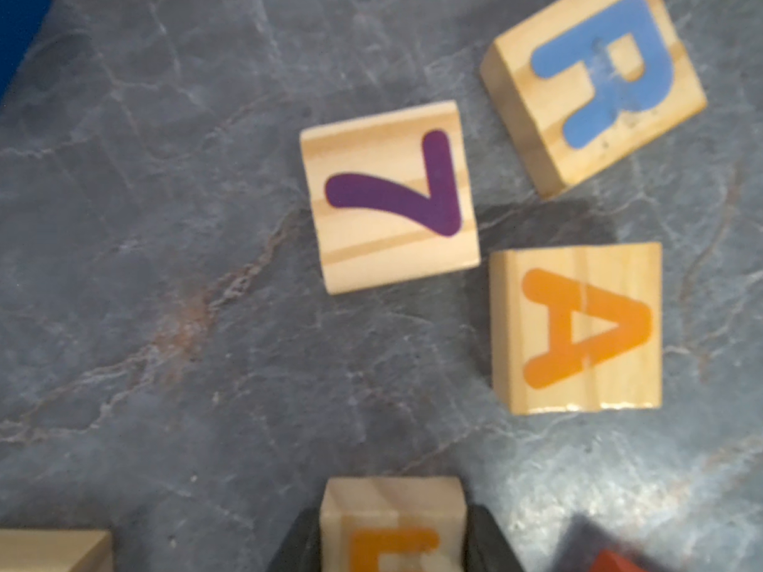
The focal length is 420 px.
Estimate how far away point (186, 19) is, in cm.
8.9
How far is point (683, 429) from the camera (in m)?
0.095
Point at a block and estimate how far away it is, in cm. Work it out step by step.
Position in the image: (589, 75)
Endpoints: (550, 5), (633, 150)
Apparent size = sqrt((633 - 550)^2 + (150 - 5)^2) = 167 px
Physical size ≈ 2.9 cm
Depth = focal length * physical size / apparent size = 420 * 2.9 / 167 = 7.3 cm
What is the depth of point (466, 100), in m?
0.090
